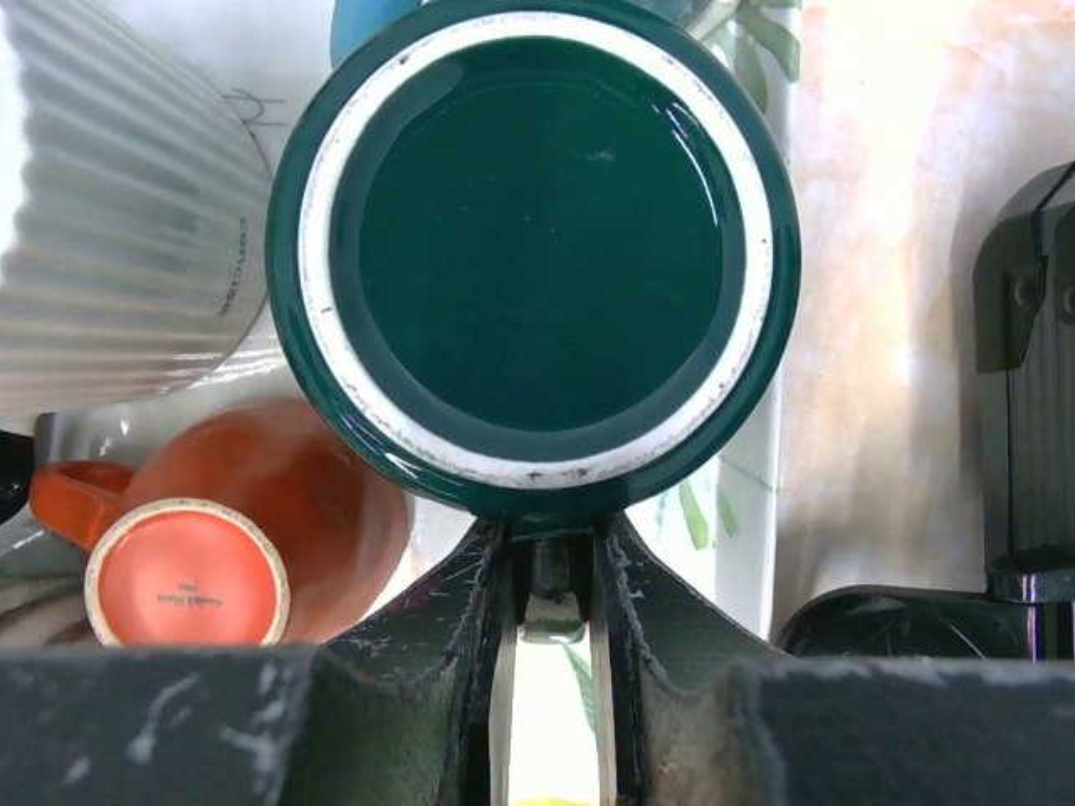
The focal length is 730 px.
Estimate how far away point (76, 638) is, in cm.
14.9
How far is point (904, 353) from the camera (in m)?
0.206
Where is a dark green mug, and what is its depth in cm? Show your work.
Pixel: (533, 239)
Edge pixels: (267, 263), (798, 263)
Apparent span = 798 − 267 = 531 px
Real span ≈ 7.9 cm
Depth = focal length × real span / apparent span = 730 × 7.9 / 531 = 10.9 cm
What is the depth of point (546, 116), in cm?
10.9
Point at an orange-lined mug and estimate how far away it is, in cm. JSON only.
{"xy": [242, 538], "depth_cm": 13.6}
